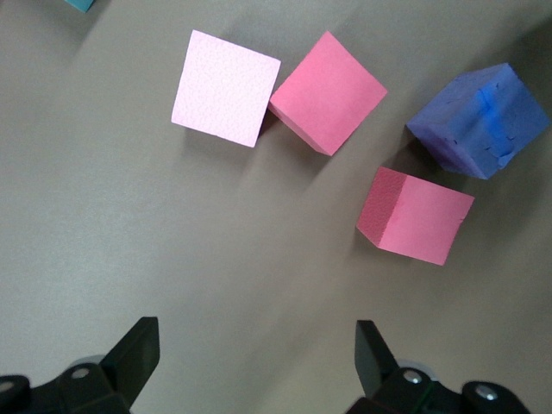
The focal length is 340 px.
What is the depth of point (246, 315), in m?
0.332
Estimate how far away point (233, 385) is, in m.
0.351
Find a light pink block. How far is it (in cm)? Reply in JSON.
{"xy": [412, 216], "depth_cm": 25.8}
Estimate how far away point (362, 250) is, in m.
0.324
